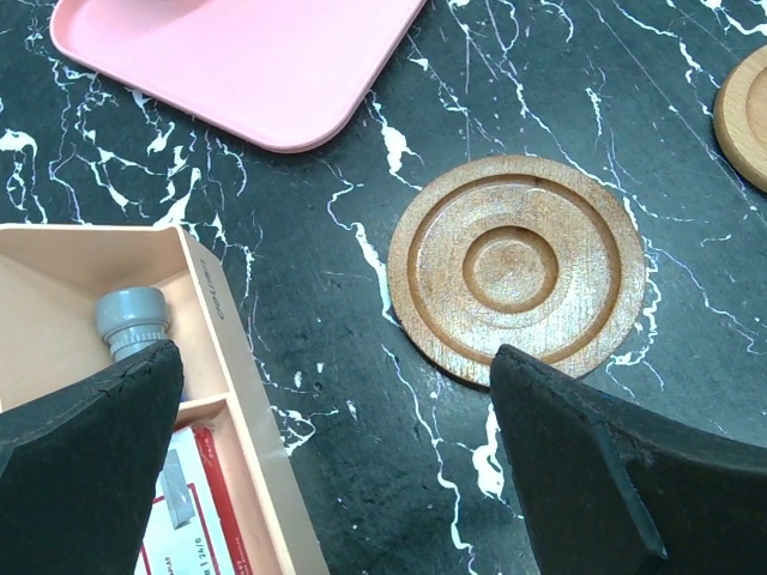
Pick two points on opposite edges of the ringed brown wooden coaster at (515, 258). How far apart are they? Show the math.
Actual size ≈ 10.7 cm
Opposite edges: (390, 283), (642, 253)
Apparent size = √((642 − 390)² + (283 − 253)²) = 254 px
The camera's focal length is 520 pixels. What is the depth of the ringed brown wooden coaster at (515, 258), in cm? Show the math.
Distance from the camera = focal length × actual size ÷ apparent size = 520 × 10.7 ÷ 254 = 21.9 cm
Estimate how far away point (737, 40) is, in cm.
24.8
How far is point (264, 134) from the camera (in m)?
0.28
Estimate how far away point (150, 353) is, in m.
0.13
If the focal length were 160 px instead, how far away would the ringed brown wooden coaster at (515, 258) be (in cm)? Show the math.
Distance from the camera = focal length × actual size ÷ apparent size = 160 × 10.7 ÷ 254 = 6.7 cm
